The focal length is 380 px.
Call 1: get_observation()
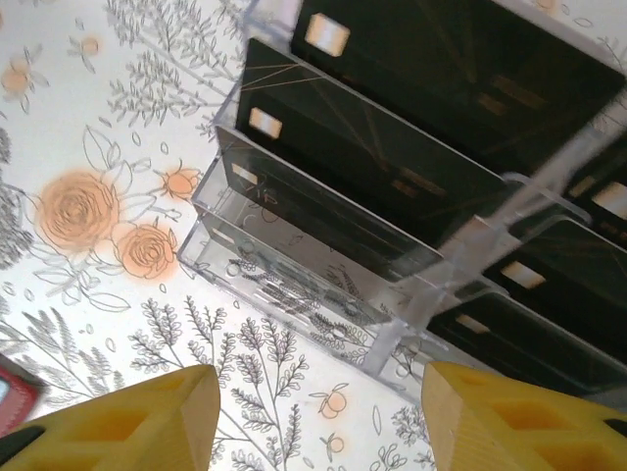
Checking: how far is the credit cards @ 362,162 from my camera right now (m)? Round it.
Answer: The credit cards @ 362,162 have a depth from the camera of 0.12 metres.
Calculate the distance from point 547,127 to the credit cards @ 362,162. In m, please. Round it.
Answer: The distance separating point 547,127 and the credit cards @ 362,162 is roughly 0.05 metres.
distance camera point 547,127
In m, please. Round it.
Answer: Point 547,127 is at a depth of 0.10 metres.
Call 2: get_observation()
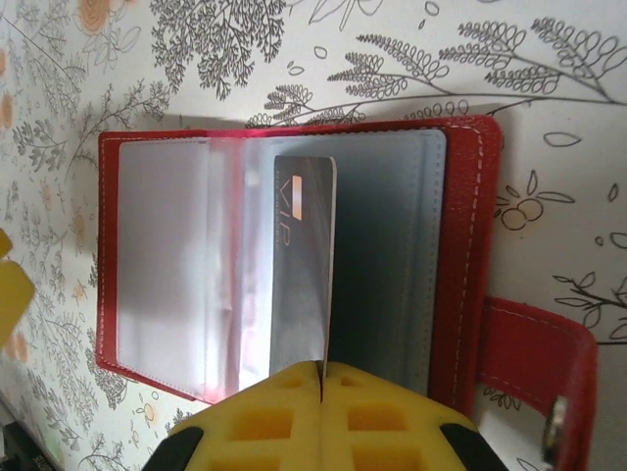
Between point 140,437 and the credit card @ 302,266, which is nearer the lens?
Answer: Out of the credit card @ 302,266 and point 140,437, closest to the camera is the credit card @ 302,266.
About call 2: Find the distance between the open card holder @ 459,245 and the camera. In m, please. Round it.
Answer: The open card holder @ 459,245 is at a depth of 0.09 metres.
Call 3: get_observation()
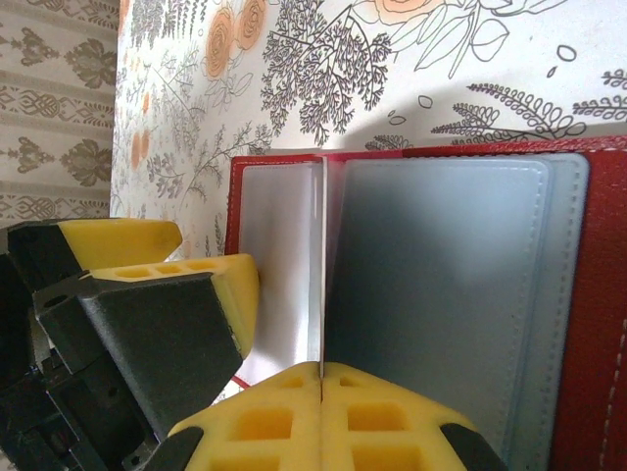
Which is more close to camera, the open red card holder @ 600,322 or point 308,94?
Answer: Between the open red card holder @ 600,322 and point 308,94, the lens is nearest to the open red card holder @ 600,322.
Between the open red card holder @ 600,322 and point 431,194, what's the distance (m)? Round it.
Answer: The actual distance between the open red card holder @ 600,322 and point 431,194 is close to 0.04 metres.
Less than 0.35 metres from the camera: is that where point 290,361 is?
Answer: yep
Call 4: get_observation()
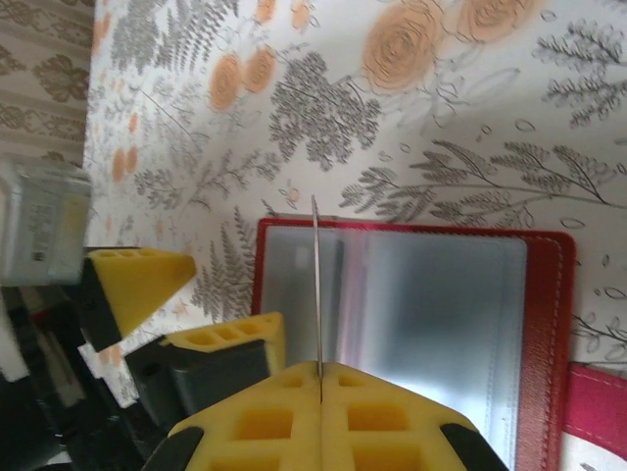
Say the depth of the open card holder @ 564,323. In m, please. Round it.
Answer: Along the camera's viewing axis, the open card holder @ 564,323 is 0.12 metres out.
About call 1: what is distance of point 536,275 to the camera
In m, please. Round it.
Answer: Looking through the camera, point 536,275 is about 0.13 metres away.
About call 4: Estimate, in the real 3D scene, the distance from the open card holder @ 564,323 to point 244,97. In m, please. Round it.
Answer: Taking depth into account, the open card holder @ 564,323 and point 244,97 are 0.22 metres apart.
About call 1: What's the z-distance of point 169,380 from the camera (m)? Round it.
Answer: The depth of point 169,380 is 0.08 metres.
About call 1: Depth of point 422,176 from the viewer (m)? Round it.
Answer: Judging by eye, point 422,176 is 0.12 metres from the camera.
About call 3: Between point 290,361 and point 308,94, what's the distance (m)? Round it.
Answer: From point 290,361 to point 308,94 it is 0.10 metres.
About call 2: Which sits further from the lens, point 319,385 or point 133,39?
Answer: Of point 133,39 and point 319,385, the more remote from the camera is point 133,39.
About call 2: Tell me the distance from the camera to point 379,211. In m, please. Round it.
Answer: The distance between the lens and point 379,211 is 0.10 metres.
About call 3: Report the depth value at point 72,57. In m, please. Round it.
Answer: Point 72,57 has a depth from the camera of 0.53 metres.
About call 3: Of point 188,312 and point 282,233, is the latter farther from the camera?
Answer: yep
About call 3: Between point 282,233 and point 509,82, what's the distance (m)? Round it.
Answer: Point 282,233 and point 509,82 are 0.09 metres apart.
